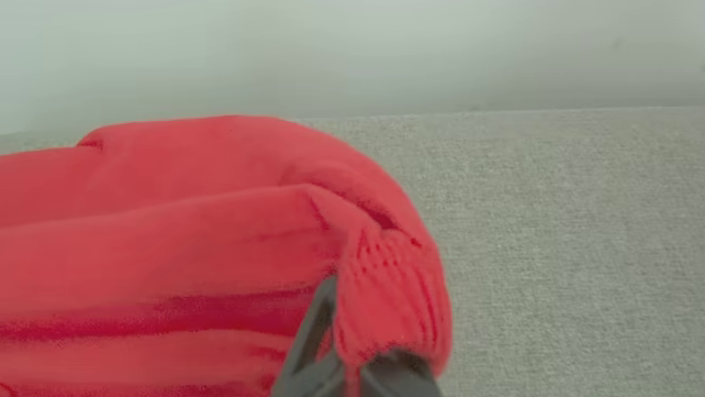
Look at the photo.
From the camera, how far is the surface at (246, 90), in m?
~0.437 m

Quick one: depth of the surface at (664, 68), in m?
~0.439 m

What is the true 3D distance from the surface at (560, 210) to the surface at (68, 22), in m?
~0.345 m

Distance of the surface at (560, 210) from camera < 0.52 m? True or false?
true

Q: distance between the surface at (246, 90) and the surface at (192, 25), in m?
~0.069 m

